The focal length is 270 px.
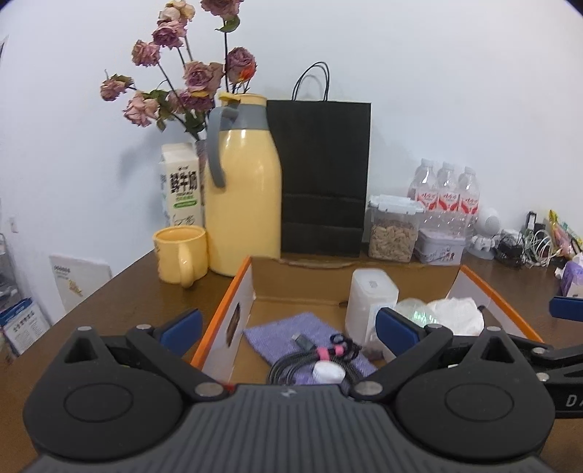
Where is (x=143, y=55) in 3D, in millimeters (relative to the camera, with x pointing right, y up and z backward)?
(-310, 395, -411)

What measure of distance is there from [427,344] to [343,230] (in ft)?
1.643

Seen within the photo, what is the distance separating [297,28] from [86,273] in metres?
1.110

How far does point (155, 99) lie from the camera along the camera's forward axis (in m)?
0.445

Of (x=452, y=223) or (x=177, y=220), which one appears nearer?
(x=177, y=220)

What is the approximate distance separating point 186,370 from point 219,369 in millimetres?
180

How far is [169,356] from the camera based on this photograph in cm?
7.4

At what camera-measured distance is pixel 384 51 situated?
1.744 ft

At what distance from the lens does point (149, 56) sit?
0.418 meters

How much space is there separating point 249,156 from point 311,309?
0.258 meters

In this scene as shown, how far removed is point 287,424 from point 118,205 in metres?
0.912

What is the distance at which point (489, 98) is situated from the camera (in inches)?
20.55

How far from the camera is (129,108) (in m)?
0.411

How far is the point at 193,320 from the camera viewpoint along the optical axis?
12.8 centimetres

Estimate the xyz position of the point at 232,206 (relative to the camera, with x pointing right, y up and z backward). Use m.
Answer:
(-0.095, 0.060, -0.439)

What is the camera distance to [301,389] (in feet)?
0.196

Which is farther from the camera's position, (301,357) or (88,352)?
(301,357)

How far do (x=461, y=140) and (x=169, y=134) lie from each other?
0.792 meters

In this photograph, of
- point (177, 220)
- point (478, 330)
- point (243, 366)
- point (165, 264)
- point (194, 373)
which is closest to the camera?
point (194, 373)

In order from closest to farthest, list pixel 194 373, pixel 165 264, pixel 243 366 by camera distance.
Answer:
pixel 194 373
pixel 243 366
pixel 165 264

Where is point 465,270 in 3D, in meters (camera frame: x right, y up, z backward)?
(0.268, -0.042, -0.354)

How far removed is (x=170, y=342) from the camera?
4.13 inches

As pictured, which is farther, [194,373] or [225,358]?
[225,358]
